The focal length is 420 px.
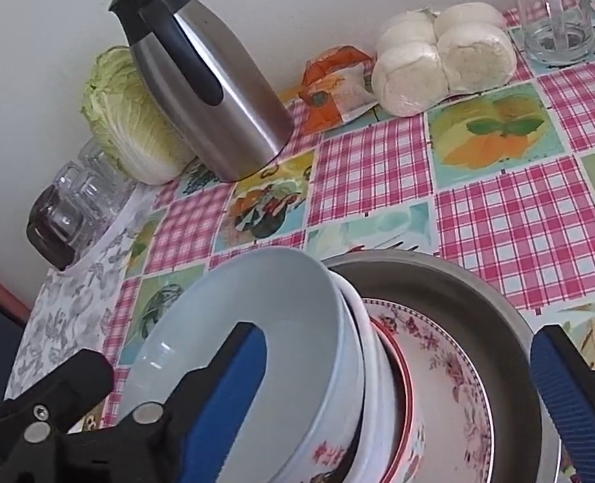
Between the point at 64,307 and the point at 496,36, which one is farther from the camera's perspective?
the point at 64,307

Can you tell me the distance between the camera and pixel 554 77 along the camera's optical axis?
335mm

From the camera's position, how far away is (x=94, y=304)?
55.2 centimetres

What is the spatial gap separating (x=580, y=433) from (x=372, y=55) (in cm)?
59.7

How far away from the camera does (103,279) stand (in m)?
0.576

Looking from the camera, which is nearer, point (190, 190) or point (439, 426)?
point (439, 426)

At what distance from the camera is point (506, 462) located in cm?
14.8

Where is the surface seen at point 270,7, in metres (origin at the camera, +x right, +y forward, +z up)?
(-0.054, 0.541, 0.330)

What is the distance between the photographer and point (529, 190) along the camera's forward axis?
0.934ft

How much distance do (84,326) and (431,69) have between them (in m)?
0.541

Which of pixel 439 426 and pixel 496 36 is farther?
pixel 496 36

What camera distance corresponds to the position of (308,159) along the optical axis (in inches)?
18.37

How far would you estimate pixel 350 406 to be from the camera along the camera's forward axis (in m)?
0.119

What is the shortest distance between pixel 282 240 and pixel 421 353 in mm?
214

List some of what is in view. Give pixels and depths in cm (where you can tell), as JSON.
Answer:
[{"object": "glass mug", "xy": [552, 15]}, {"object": "steel thermos jug", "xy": [205, 80], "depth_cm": 38.6}]

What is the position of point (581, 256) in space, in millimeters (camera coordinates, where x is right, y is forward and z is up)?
(185, 233, -13)

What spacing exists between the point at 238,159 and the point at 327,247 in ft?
0.651

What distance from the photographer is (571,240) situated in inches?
9.57
